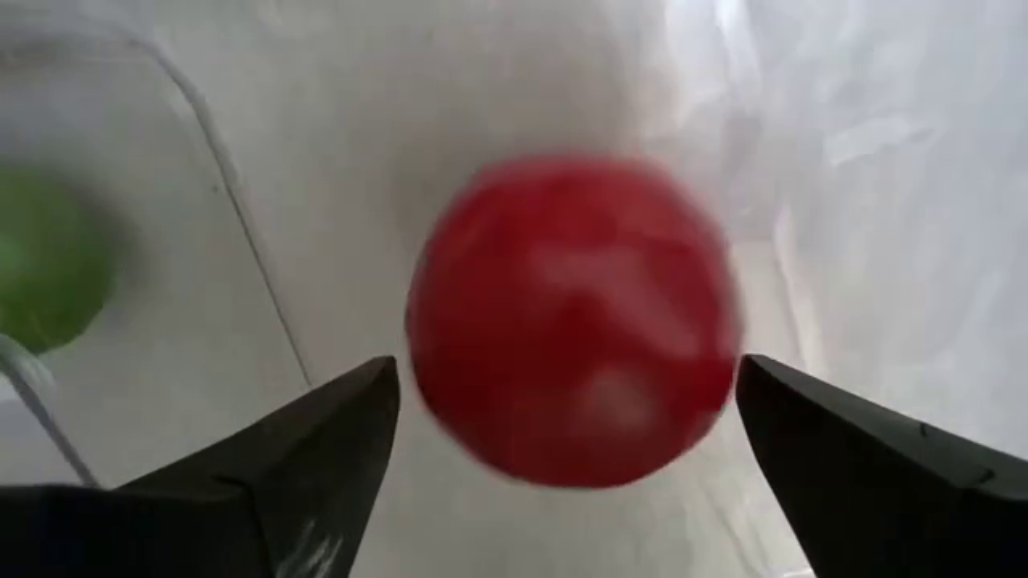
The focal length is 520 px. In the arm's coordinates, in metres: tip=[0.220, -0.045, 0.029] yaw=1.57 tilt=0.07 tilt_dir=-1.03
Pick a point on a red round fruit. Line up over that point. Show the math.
Red round fruit: at (571, 318)
Spot straight below the gripper: (570, 381)
Offset right in the picture ≈ -0.001 m
Offset up in the picture ≈ 0.019 m
Picture right, in the arm's axes = (cos(yaw), sin(yaw)) = (cos(1.57), sin(1.57)) = (0.001, 1.000)
Picture up, in the arm's axes = (-sin(yaw), cos(yaw)) = (-1.000, 0.001)
Move = offset right × picture right + offset up × picture up = -0.001 × (0.001, 1.000) + 0.019 × (-1.000, 0.001) = (-0.019, -0.001) m
Goal = tip + move = (0.220, -0.045) + (-0.019, -0.001) = (0.201, -0.046) m
Distance to move = √((-0.019)² + (-0.001)²) = 0.019 m
Lined up already (within 0.02 m)? 0.019 < 0.02, so yes
